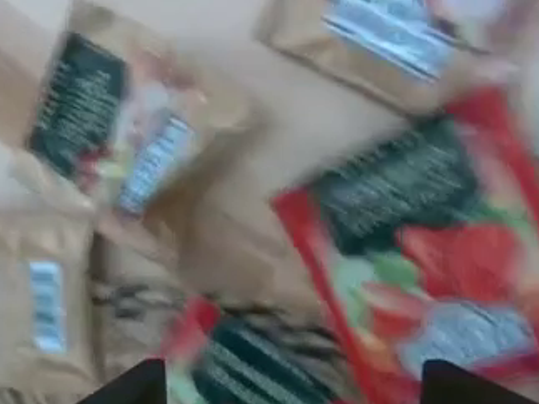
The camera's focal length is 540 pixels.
From the camera's point of view, is the green label at (85,87) or the red strawberry sachet at (419,227) farther away? The green label.
